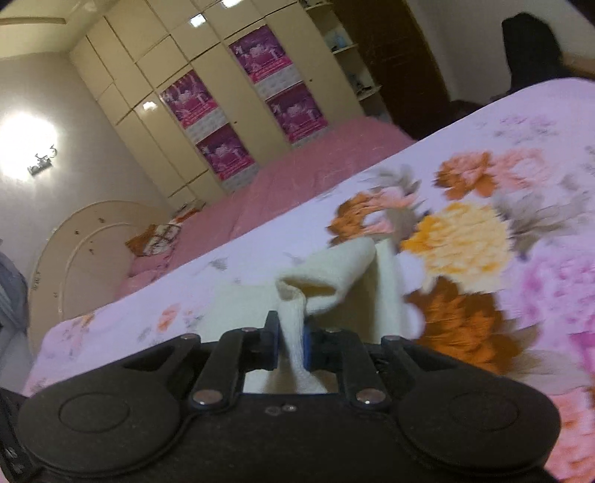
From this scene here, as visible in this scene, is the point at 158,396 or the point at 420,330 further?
the point at 420,330

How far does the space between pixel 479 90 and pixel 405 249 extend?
3.09 metres

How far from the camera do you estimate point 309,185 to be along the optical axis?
4.218 ft

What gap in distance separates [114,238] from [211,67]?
5.423 feet

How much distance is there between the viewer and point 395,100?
2.57 meters

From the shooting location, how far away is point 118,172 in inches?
80.26

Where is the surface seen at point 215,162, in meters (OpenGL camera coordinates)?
(-0.725, 0.868, -2.458)

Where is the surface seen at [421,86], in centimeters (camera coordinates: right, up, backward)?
(146.2, 190.1, -246.6)

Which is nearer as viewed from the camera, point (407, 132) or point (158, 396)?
point (158, 396)

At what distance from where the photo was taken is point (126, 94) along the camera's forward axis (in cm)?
197.3

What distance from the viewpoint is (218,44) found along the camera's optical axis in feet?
5.99

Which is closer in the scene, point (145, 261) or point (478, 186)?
point (478, 186)

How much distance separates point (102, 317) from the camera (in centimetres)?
62.3

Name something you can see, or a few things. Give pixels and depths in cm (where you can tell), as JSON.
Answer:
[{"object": "cream garment", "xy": [327, 274]}, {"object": "bedspread", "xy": [502, 230], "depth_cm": 21.3}]

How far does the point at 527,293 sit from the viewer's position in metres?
0.16

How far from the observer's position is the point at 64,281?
1221 mm

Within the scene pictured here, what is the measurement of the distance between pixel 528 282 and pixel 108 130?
3.00m

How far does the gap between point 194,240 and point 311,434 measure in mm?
1799
